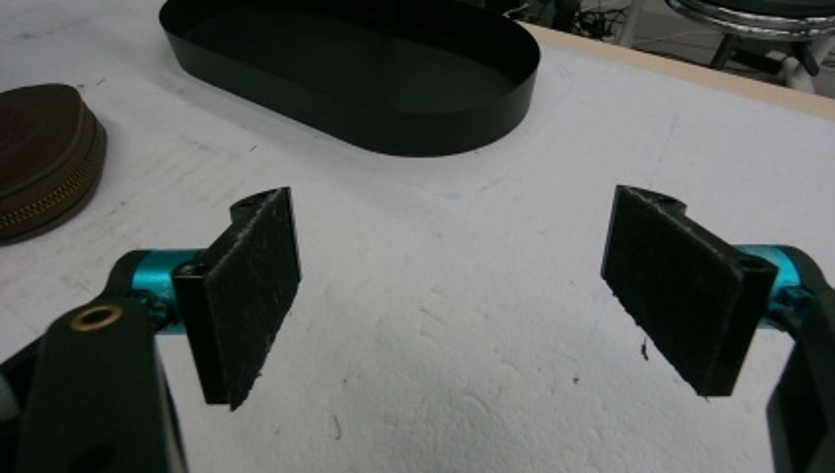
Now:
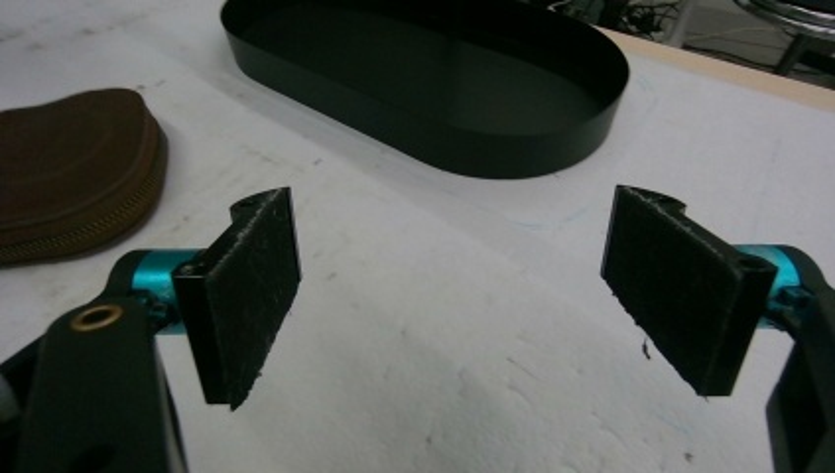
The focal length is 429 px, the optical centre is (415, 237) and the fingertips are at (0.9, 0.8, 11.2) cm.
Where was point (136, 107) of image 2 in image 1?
[73, 101]
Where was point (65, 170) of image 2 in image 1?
out of view
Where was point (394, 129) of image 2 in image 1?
[325, 114]
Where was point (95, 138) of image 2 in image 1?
[29, 129]
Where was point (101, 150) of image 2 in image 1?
[35, 139]
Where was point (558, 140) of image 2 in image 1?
[473, 118]
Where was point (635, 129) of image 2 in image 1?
[551, 109]
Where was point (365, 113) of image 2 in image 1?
[298, 101]
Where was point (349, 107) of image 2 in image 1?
[283, 97]
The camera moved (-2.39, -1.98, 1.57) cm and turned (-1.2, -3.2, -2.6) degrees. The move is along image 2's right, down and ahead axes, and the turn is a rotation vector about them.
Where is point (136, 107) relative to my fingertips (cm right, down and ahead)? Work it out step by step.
In image 1: (73, 101)
Lens distortion: small
With the camera's turn undone = (73, 101) rotated by (1.2, 3.2, 2.6) degrees = (115, 82)
Parallax in y = 82 - 107 = -25 px
Pixels from centre = 82 - 237 = -155 px
Depth = (focal length * move down - pixels from centre * move ahead) / parallax = (429 * (-1.98) - (-155) * 1.57) / (-25) = (-849.42 - (-243.35)) / (-25) = -606.07 / (-25) = 24.2 cm
Right of the camera: about -15.9 cm
Down from the camera: about -7.4 cm
From the fingertips = (right, down, depth) - fingertips = (-15.9, -7.4, 24.2) - (0.9, 0.8, 11.2) = (-16.8, -8.2, 13.0) cm
Between the fingers? no
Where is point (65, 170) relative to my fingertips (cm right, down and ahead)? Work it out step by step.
In image 1: out of view, so can't triangulate
Depth by eye: about 19.9 cm
Right of the camera: about -16.4 cm
Down from the camera: about -3.2 cm
From the fingertips = (right, down, depth) - fingertips = (-16.4, -3.2, 19.9) - (0.9, 0.8, 11.2) = (-17.3, -4.0, 8.7) cm
Between the fingers? no
